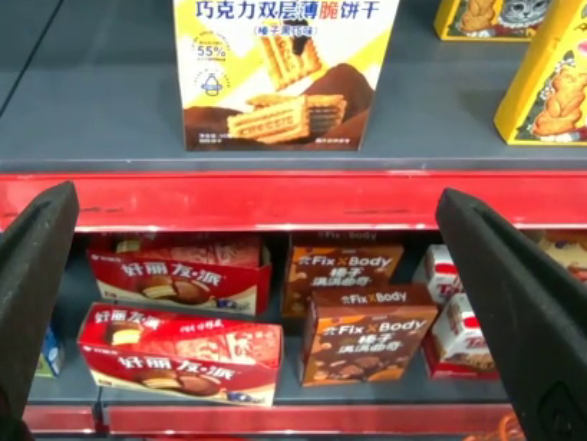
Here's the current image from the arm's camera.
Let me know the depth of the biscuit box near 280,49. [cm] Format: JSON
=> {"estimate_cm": 23.9}
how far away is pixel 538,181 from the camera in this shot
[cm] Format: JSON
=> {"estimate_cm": 31.4}
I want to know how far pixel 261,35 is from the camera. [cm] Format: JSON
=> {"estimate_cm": 23.2}
